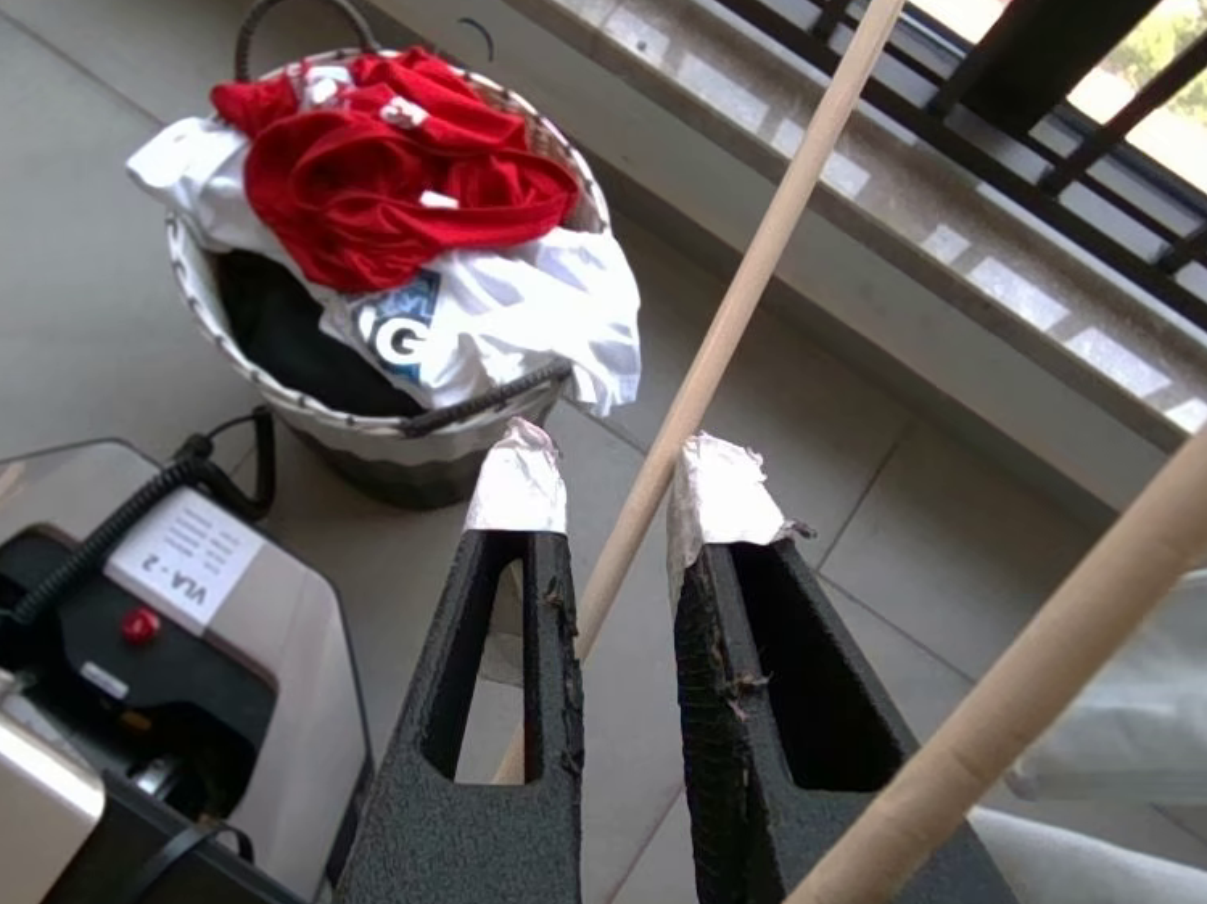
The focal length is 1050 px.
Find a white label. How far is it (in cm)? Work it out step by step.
Location: (184, 554)
Edges: (151, 602), (216, 506)
Apparent size = √((216 − 151)² + (602 − 506)²) = 116 px
Actual size ≈ 9.7 cm
Distance = focal length × actual size ÷ apparent size = 1050 × 9.7 ÷ 116 = 87.8 cm
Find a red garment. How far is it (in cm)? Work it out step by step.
Location: (341, 171)
Edges: (253, 204), (513, 115)
Apparent size = √((513 − 253)² + (204 − 115)²) = 275 px
Actual size ≈ 22.2 cm
Distance = focal length × actual size ÷ apparent size = 1050 × 22.2 ÷ 275 = 84.8 cm
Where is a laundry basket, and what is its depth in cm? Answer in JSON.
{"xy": [414, 468], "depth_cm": 98.0}
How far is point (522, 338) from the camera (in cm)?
82.2
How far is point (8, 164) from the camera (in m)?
1.221
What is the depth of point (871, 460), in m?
1.228
